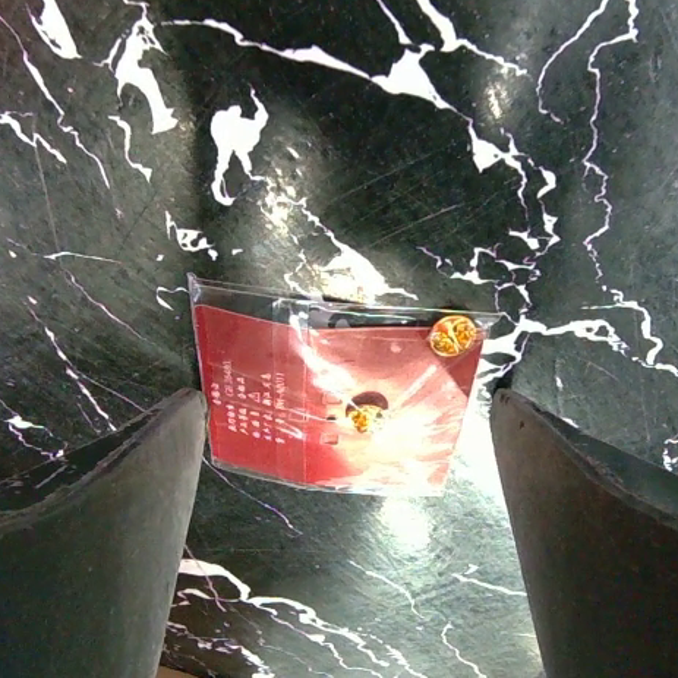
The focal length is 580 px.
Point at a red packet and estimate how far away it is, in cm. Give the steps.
Location: (333, 396)
Endpoints: (200, 376), (465, 409)
Size in the image = √((465 - 200)² + (409 - 376)²) = 267 px
Real size ≈ 7.0 cm
Distance = focal length × real size / size in the image = 580 × 7.0 / 267 = 15.2 cm
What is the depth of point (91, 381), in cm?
15.4
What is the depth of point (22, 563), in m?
0.066
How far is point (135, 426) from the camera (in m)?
0.115
